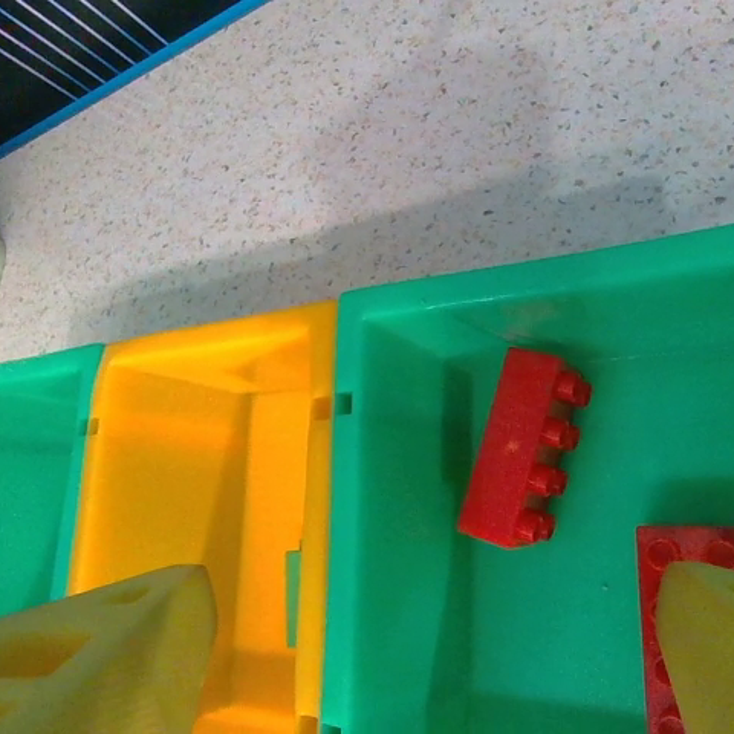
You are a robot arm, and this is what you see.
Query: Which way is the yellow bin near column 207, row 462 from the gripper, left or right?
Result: Left
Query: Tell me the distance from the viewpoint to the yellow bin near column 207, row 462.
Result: 27 centimeters
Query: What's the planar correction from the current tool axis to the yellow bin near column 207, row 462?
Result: Left 10 centimeters, down 9 centimeters
